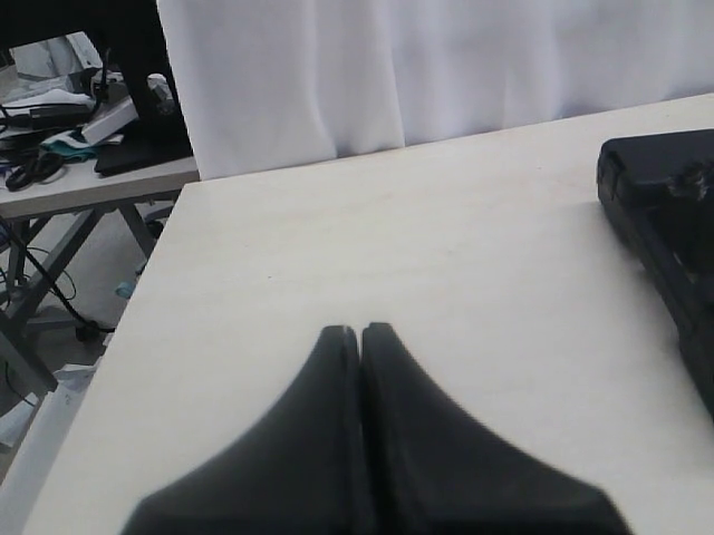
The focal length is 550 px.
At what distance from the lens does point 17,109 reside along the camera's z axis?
1022 mm

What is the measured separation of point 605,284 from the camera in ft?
1.342

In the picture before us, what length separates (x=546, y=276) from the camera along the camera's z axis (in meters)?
0.427

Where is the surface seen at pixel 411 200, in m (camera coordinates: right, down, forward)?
(0.058, -0.044, 0.567)

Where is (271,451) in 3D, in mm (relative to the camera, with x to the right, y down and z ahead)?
(-10, 26, 68)

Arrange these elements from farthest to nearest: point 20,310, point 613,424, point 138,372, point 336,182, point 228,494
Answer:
1. point 20,310
2. point 336,182
3. point 138,372
4. point 613,424
5. point 228,494

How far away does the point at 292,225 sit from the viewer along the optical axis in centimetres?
56.2

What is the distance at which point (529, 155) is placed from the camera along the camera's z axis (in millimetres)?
609

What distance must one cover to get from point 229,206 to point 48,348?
1146 millimetres

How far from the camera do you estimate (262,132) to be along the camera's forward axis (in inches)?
26.21

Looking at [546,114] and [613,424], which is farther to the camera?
[546,114]

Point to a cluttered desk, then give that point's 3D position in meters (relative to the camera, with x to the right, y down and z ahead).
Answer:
(67, 112), at (-0.505, -0.229, 0.975)

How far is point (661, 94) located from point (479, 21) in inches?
9.91

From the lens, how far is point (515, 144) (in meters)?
0.640

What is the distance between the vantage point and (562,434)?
31.1cm

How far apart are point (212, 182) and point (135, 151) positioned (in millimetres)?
188

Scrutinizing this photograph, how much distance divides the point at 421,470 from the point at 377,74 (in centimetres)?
61.3

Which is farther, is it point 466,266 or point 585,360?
point 466,266

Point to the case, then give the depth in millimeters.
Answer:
(669, 213), 389 millimeters
